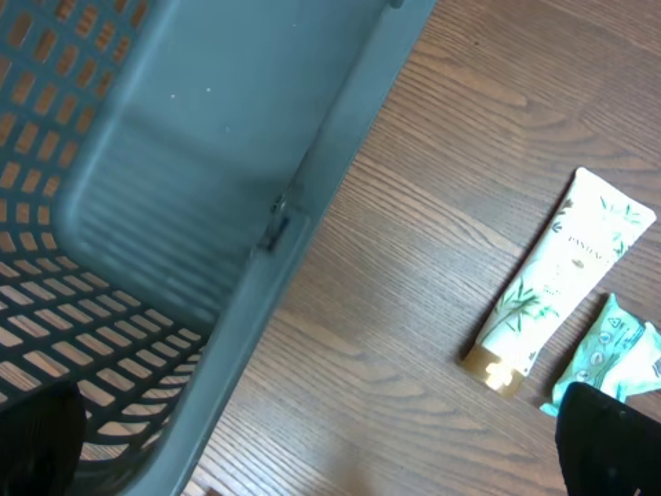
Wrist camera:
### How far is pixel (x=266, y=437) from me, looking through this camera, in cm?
43.6 centimetres

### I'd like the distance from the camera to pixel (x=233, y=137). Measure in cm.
44.6 centimetres

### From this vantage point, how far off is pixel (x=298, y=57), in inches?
17.5 inches

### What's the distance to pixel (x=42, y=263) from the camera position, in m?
0.403 metres

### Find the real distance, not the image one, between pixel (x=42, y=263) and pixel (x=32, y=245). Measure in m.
0.027 metres

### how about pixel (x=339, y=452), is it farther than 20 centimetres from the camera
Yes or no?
yes

